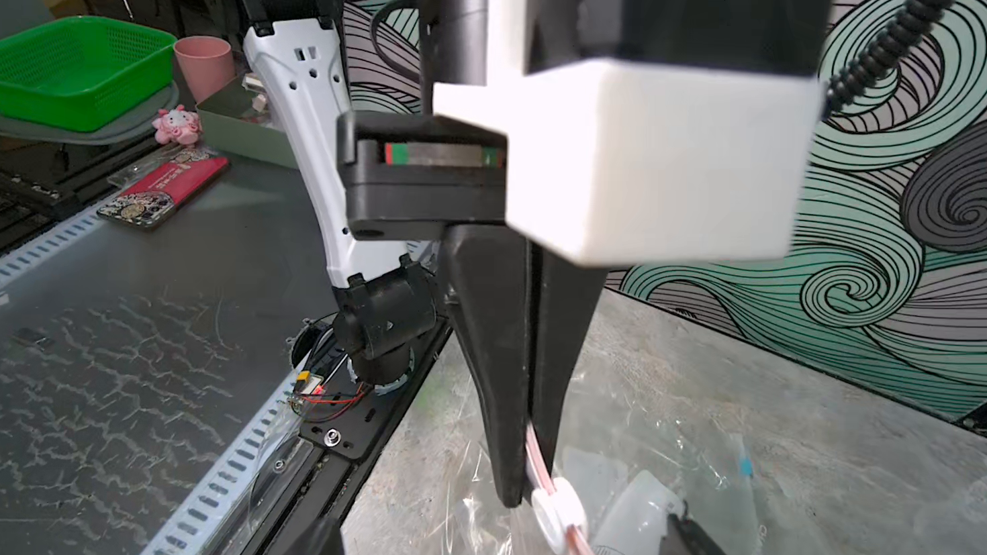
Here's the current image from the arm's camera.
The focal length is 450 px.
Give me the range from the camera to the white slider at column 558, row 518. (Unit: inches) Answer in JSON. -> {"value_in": 4.6}
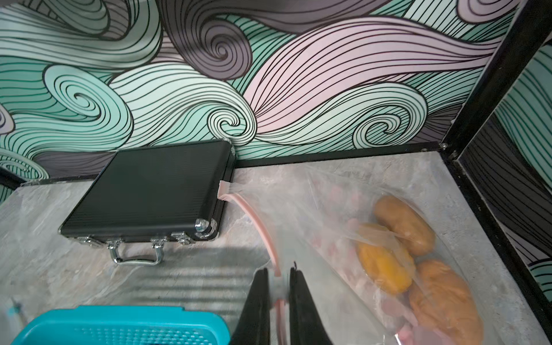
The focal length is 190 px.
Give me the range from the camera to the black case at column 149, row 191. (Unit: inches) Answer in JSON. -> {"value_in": 15.0}
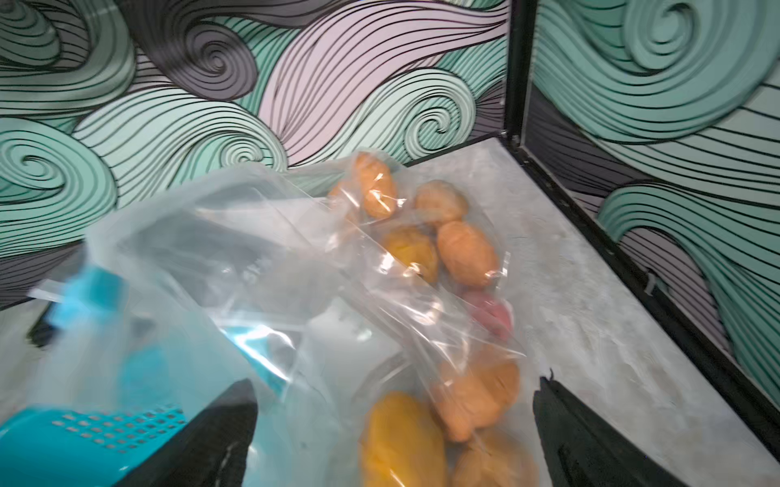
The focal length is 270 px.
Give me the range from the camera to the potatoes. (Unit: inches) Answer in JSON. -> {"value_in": 12.1}
